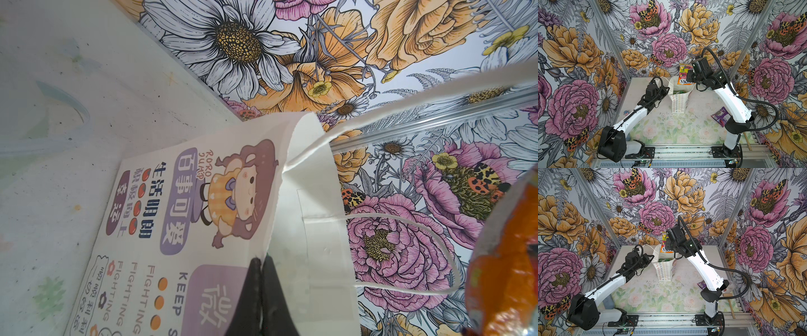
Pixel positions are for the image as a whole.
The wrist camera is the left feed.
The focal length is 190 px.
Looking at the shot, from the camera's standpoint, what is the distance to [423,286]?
0.575m

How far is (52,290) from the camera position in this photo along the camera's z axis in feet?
0.637

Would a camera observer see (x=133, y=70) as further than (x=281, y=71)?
No

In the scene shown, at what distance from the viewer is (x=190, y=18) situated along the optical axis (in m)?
0.368

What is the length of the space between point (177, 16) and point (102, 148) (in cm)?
27.2

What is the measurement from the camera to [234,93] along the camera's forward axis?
54.5cm

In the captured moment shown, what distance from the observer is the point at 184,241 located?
0.146 metres

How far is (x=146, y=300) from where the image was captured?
0.481 ft

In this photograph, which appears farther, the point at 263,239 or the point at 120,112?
the point at 120,112

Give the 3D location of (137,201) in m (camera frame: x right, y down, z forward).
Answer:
(-0.136, 0.040, 0.206)

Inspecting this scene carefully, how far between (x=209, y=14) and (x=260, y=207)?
0.396m

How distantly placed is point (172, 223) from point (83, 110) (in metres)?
0.214

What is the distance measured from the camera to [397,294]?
23.56 inches

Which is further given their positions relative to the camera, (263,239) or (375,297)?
(375,297)

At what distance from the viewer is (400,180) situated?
68.3 centimetres

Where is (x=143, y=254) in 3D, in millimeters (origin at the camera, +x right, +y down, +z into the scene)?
(-106, 77, 169)

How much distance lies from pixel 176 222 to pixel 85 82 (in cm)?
24.6
